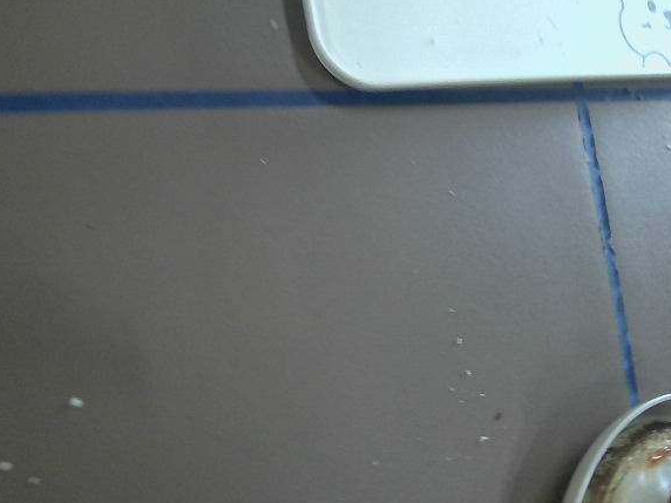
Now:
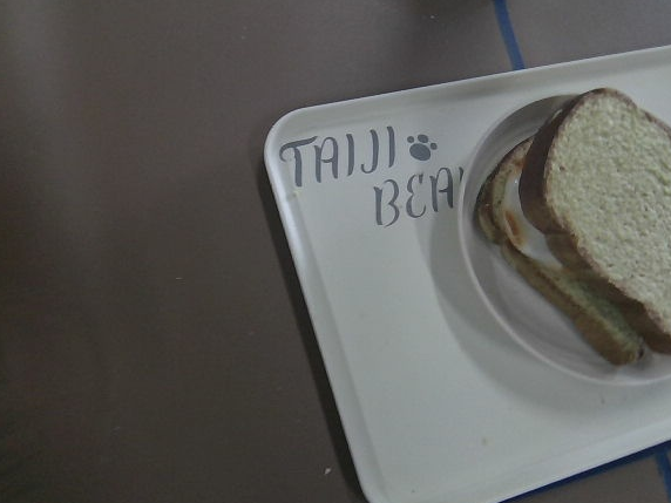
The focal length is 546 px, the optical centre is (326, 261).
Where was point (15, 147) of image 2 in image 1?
out of view
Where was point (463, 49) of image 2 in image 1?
out of view
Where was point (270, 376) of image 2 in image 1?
out of view
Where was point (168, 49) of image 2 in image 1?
out of view
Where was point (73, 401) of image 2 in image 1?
out of view
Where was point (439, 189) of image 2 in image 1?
out of view
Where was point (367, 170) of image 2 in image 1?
out of view
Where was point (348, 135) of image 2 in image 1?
out of view
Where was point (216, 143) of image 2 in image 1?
out of view
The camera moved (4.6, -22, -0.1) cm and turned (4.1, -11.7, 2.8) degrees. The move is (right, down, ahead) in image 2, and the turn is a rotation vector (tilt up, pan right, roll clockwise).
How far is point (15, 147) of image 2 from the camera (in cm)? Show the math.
Match in image 1: out of view, so can't triangulate
Depth by eye ≈ 33.3 cm
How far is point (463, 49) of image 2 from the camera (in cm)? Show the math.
Match in image 1: out of view, so can't triangulate
Depth by eye ≈ 39.9 cm
